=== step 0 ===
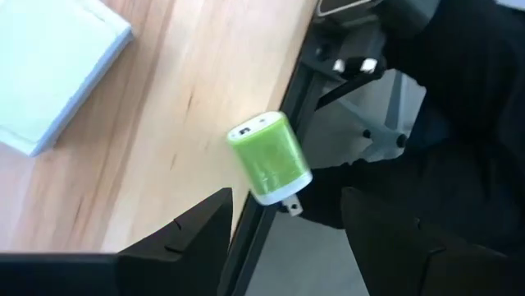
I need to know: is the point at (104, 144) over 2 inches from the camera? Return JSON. {"value": true}
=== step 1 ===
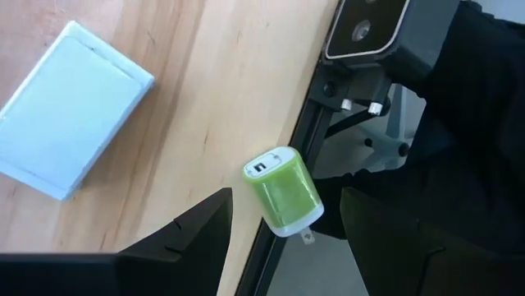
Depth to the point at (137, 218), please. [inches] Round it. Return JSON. {"value_in": 5}
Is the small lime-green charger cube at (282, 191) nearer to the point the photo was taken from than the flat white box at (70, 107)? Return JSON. {"value": false}
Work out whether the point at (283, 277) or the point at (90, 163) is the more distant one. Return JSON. {"value": "point at (283, 277)"}
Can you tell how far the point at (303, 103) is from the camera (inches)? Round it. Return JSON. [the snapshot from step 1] {"value_in": 6}
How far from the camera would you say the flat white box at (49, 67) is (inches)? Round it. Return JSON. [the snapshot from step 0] {"value_in": 4}
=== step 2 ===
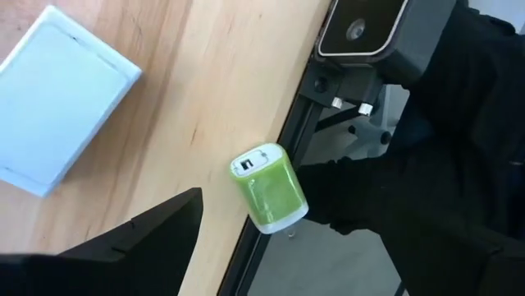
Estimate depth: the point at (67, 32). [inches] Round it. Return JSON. {"value_in": 3}
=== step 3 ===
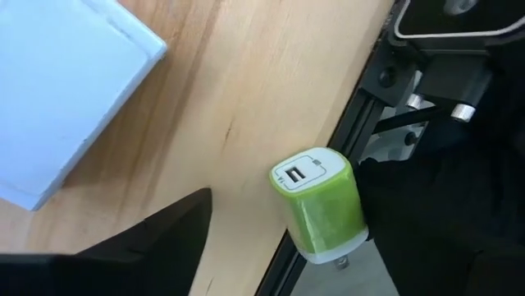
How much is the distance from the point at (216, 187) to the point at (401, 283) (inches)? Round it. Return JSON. {"value_in": 3}
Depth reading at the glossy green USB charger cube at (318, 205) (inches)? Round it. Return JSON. {"value_in": 4}
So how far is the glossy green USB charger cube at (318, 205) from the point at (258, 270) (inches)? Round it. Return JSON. {"value_in": 2}
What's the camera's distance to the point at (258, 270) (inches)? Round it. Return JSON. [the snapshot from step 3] {"value_in": 5}
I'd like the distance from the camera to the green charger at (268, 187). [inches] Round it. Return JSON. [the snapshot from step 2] {"value_in": 5}
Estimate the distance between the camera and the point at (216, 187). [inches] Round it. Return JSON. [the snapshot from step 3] {"value_in": 4}
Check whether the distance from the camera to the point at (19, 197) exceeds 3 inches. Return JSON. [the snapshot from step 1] {"value": true}
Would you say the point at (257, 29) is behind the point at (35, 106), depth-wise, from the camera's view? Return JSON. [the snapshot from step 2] {"value": true}
